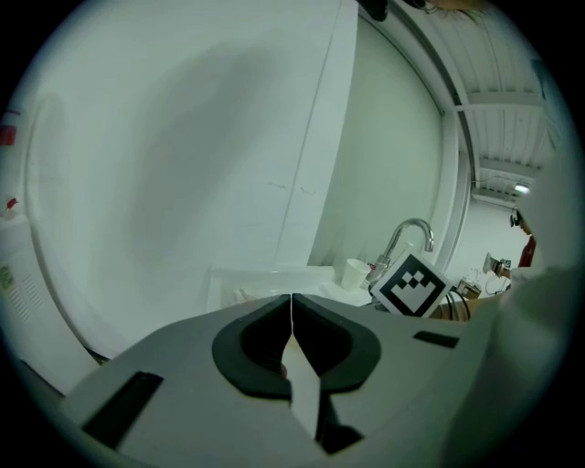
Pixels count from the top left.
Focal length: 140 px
[request] What distance separates the spot at pixel (x=269, y=108) from the camera? Reply in plain English.
[reply] The estimated depth of the spot at pixel (x=269, y=108) from the camera is 0.229m.
[request] distance camera the spot at pixel (x=353, y=186)
Reply in plain English.
[reply] The distance between the camera and the spot at pixel (x=353, y=186) comes out to 0.538m.
[request] Which one's nearer, the spot at pixel (x=340, y=123) or the spot at pixel (x=182, y=223)? Reply in plain English.
[reply] Of the two, the spot at pixel (x=340, y=123) and the spot at pixel (x=182, y=223), the one nearest the camera is the spot at pixel (x=182, y=223).
